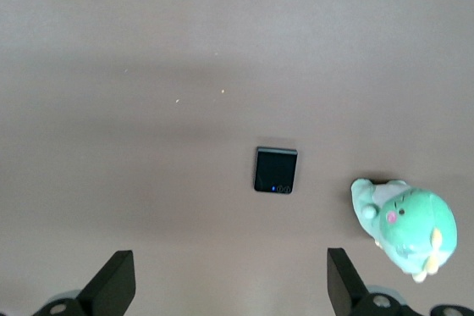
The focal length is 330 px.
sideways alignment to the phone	5.4 cm right
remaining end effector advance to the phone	42.4 cm
